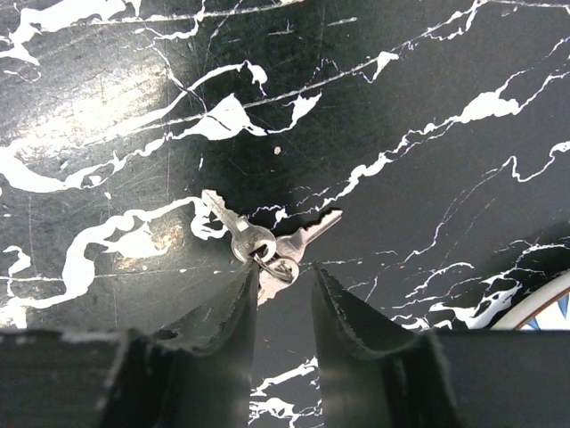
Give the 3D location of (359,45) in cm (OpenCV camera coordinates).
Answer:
(2.5, -6.1, 12.4)

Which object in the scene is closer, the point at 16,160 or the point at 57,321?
the point at 16,160

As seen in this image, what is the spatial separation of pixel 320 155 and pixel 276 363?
11.9 cm

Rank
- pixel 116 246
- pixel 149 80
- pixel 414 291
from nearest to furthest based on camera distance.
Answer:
pixel 149 80 → pixel 116 246 → pixel 414 291

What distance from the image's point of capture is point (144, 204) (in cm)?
13.5

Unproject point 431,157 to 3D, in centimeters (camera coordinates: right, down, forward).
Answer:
(6.2, -2.6, 15.1)

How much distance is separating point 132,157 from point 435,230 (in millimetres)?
140

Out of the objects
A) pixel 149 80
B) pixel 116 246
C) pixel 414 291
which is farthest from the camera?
pixel 414 291

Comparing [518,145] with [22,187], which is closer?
[22,187]

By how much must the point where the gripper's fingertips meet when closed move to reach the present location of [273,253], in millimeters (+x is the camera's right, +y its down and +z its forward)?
(-5, -4, 2)

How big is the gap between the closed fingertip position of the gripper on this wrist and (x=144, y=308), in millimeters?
67

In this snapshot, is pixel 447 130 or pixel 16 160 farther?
pixel 447 130

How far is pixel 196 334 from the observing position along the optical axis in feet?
0.237

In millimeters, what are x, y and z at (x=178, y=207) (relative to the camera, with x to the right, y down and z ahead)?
(-44, -4, 138)

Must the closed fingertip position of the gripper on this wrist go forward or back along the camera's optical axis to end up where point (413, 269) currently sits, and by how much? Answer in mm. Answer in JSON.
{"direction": "forward", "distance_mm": 31}

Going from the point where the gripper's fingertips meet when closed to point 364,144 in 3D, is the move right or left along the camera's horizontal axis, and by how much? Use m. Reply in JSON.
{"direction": "right", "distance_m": 0.033}

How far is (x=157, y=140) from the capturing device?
0.409 feet

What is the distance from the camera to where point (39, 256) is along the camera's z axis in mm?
136

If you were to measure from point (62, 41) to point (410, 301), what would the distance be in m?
0.190

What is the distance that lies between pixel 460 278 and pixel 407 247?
0.146 feet

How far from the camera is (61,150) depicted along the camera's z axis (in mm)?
119

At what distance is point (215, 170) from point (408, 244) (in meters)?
0.100

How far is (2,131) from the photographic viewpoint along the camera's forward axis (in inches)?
4.46

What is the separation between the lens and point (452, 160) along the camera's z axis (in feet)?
0.507

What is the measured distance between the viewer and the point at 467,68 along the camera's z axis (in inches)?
5.35

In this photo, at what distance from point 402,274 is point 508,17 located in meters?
0.119

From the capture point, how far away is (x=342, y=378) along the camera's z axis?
0.062 metres
